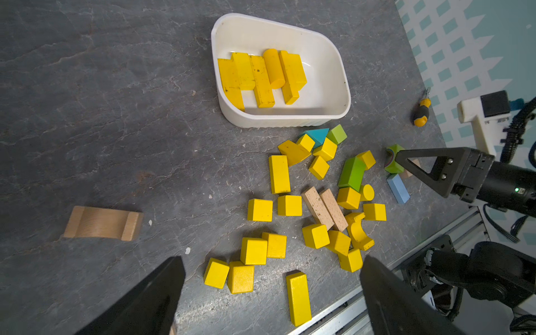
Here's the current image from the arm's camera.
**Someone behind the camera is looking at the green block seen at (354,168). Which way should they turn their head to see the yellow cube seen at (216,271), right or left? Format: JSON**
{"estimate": "left"}

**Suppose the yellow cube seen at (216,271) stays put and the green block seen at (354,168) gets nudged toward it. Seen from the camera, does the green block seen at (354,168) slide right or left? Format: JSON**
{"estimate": "left"}

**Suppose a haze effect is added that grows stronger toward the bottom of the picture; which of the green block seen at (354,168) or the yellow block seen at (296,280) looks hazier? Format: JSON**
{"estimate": "the yellow block"}

